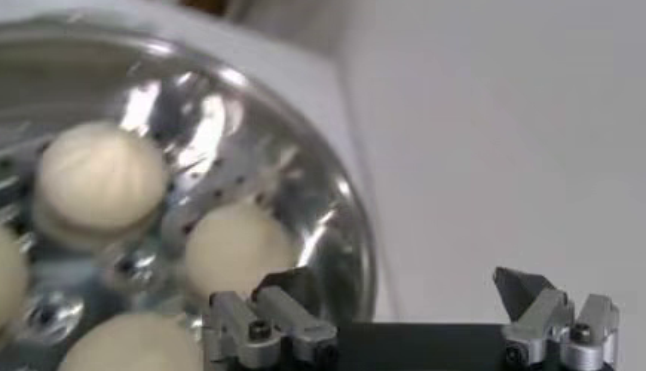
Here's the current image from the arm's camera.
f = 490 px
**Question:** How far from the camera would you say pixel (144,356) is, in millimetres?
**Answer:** Pixel (144,356) appears at a camera distance of 269 millimetres.

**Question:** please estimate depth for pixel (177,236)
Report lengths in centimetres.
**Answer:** Along the camera's viewing axis, pixel (177,236) is 36.6 centimetres out.

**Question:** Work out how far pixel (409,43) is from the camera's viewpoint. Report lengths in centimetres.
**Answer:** Measured from the camera, pixel (409,43) is 69.4 centimetres away.

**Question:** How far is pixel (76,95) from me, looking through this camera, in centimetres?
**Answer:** From the lens, pixel (76,95) is about 38.2 centimetres away.

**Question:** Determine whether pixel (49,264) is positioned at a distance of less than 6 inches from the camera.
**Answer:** No

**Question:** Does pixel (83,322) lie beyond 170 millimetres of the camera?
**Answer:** Yes

